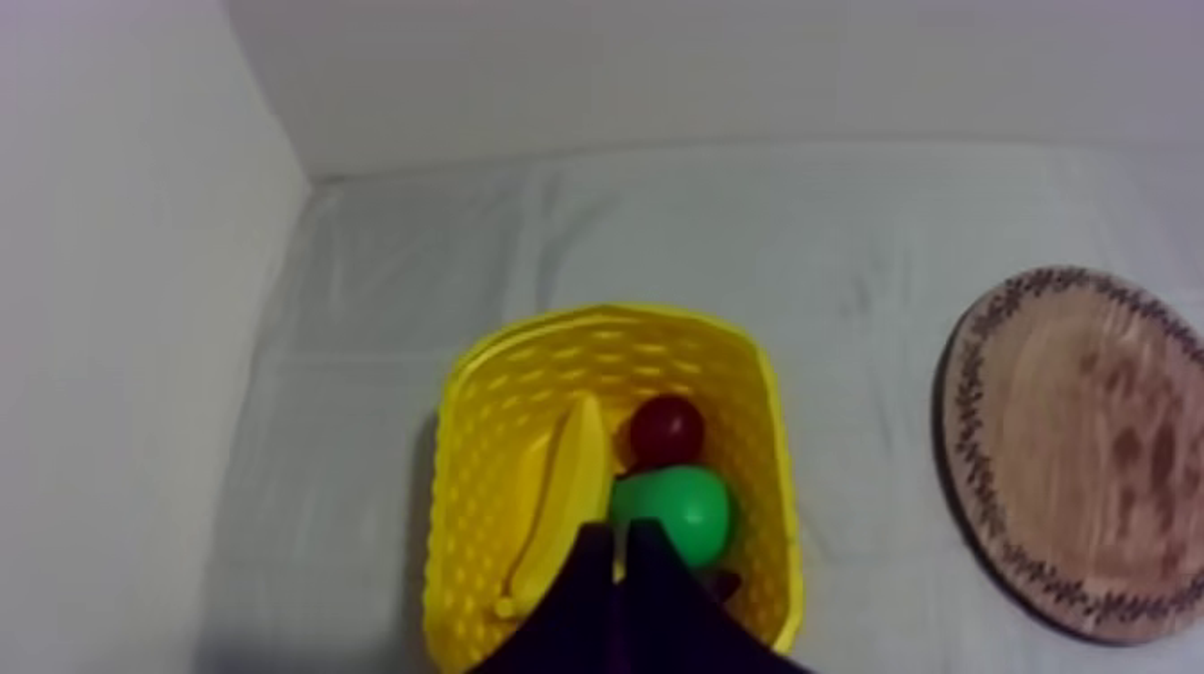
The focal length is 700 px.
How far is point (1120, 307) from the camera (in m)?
0.470
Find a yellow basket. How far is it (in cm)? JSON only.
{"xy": [629, 352], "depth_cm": 43.0}
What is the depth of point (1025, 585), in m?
0.375
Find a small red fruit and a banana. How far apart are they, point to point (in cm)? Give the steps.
Small red fruit: pixel (667, 422), depth ≈ 43.9 cm
Banana: pixel (579, 477), depth ≈ 44.0 cm
Offset in the image plane ≈ 6.6 cm
Depth offset = 44.0 − 43.9 = 0.1 cm
Distance = √(offset in the image plane² + depth offset²) = √(6.6² + 0.1²) = 6.6 cm
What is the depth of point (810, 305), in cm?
51.9
